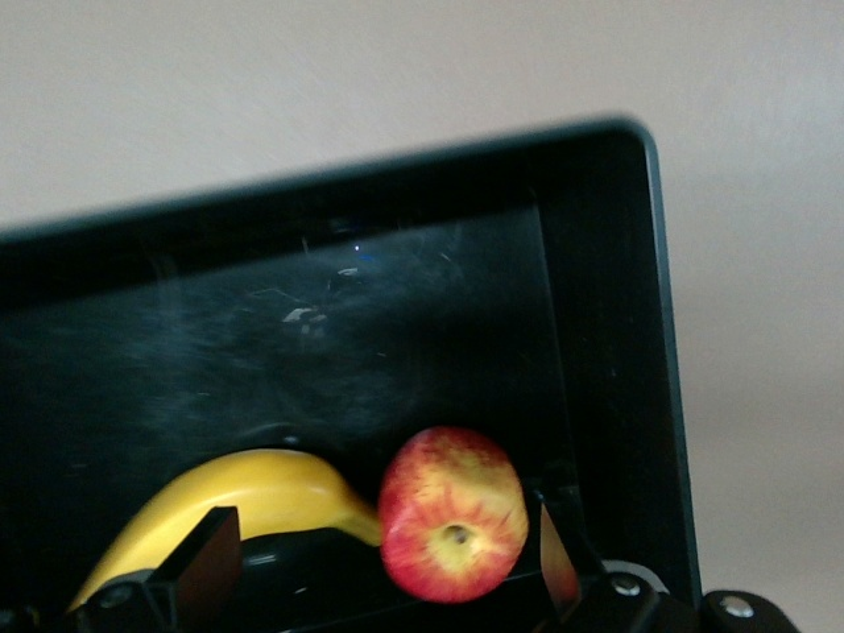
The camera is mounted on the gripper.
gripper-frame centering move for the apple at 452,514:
2.2 cm to the right, 2.6 cm down
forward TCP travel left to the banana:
7.5 cm
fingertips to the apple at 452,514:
6.4 cm
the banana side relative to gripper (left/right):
Left
